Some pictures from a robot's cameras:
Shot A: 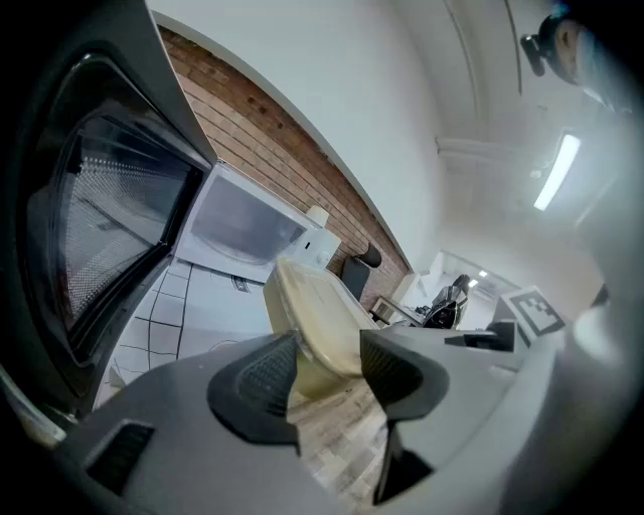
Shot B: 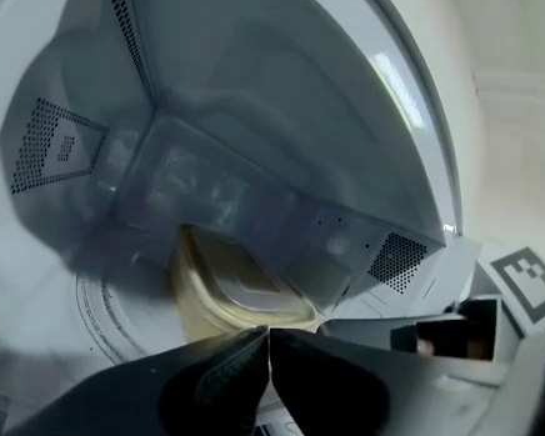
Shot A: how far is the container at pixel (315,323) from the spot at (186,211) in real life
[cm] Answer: approx. 31 cm
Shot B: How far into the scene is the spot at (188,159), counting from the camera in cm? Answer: approx. 27 cm
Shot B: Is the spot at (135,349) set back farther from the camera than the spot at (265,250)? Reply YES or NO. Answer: NO
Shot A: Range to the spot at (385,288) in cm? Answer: approx. 233 cm
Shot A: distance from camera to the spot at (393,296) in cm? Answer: approx. 276 cm
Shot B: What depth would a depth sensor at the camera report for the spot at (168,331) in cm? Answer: approx. 11 cm
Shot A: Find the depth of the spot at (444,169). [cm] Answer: approx. 177 cm
